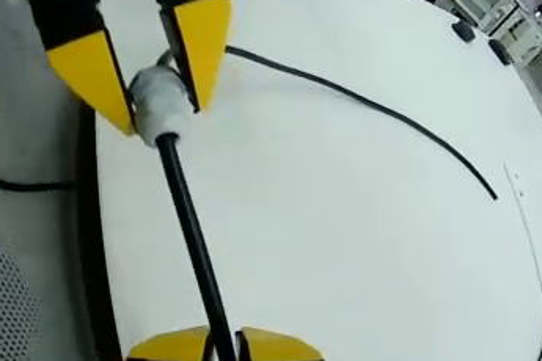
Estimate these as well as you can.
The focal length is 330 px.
| the gland width (cm) | 2 |
